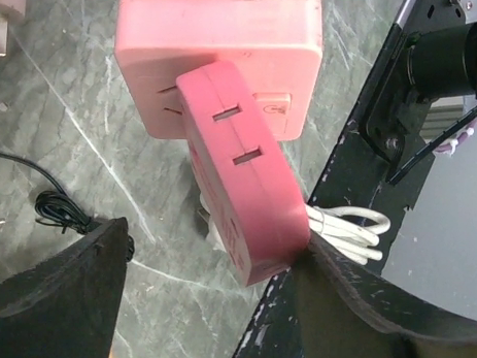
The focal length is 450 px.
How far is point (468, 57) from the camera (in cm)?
36.6
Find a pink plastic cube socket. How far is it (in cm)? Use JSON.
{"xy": [218, 25], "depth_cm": 11.8}
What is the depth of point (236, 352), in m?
0.333
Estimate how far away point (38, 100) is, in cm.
24.9
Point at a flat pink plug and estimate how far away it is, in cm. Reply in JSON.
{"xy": [245, 175], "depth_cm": 10.9}
